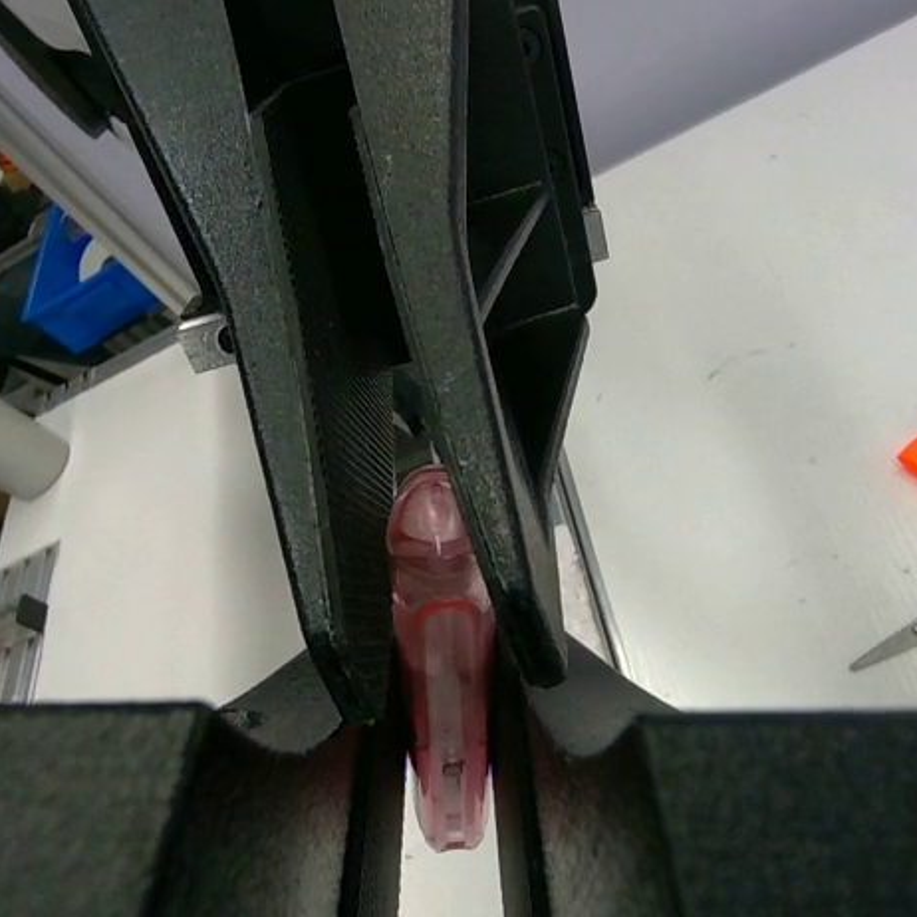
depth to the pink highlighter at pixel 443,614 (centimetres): 9
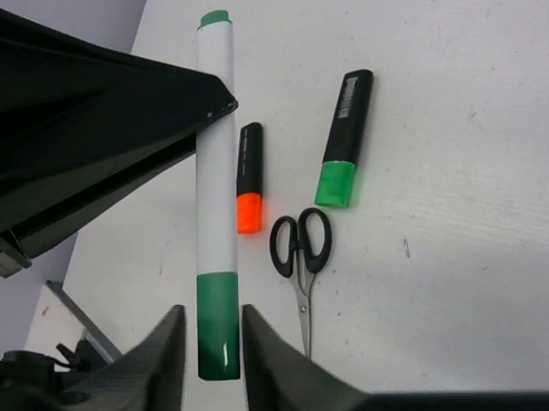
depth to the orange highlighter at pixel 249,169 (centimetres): 39
